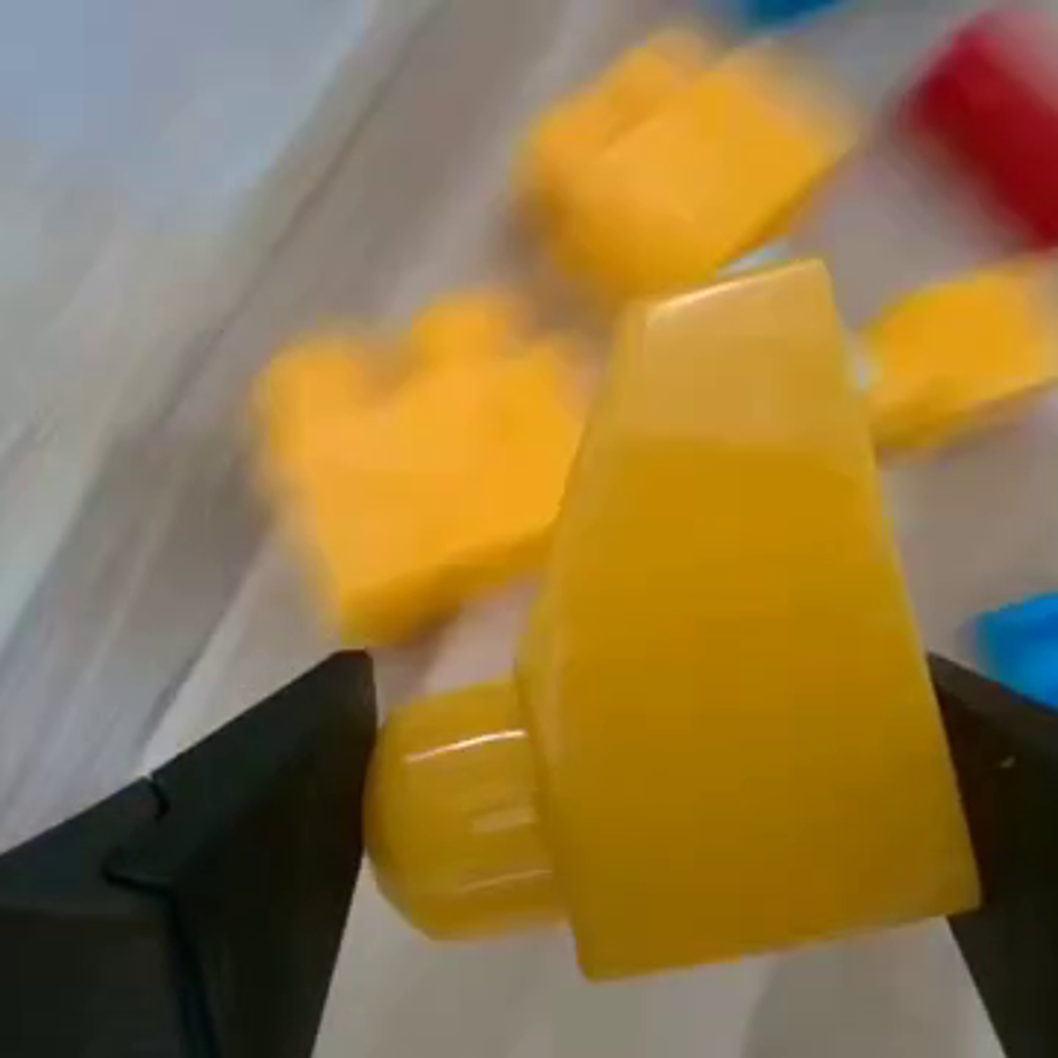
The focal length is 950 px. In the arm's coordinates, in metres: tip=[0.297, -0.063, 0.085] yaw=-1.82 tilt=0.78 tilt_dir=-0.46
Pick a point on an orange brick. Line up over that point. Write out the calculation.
Orange brick: pixel (730, 636)
Going straight down, the gripper lands at: (646, 703)
Offset right in the picture ≈ 0.000 m
Offset up in the picture ≈ 0.000 m
Picture right, in the arm's axes = (cos(yaw), sin(yaw)) = (cos(-1.82), sin(-1.82)) = (-0.247, -0.969)
Picture up, in the arm's axes = (-sin(yaw), cos(yaw)) = (0.969, -0.247)
Move = offset right × picture right + offset up × picture up = 0.000 × (-0.247, -0.969) + 0.000 × (0.969, -0.247) = (0.000, 0.000) m
Target = tip + move = (0.297, -0.063) + (0.000, 0.000) = (0.297, -0.063) m
Length of the move = √(0.000² + 0.000²) = 0.000 m
Lined up before moving (within 0.02 m)? 0.000 < 0.02, so yes
